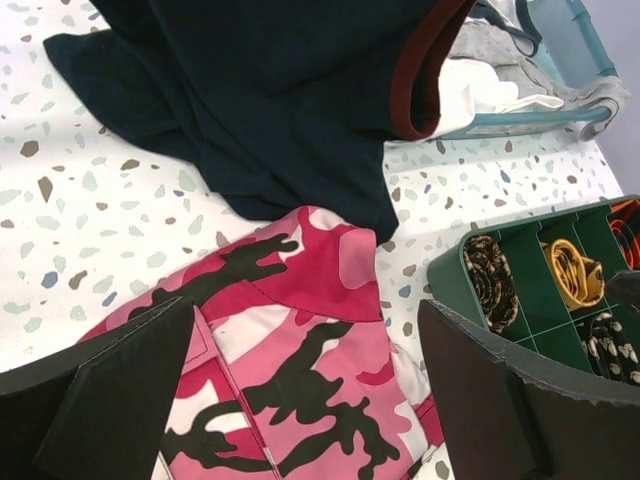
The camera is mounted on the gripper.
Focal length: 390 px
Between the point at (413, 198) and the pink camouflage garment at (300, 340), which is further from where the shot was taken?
point at (413, 198)
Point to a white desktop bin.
not in this picture
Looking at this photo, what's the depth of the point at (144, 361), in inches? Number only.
4
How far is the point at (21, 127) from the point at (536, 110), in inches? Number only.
23
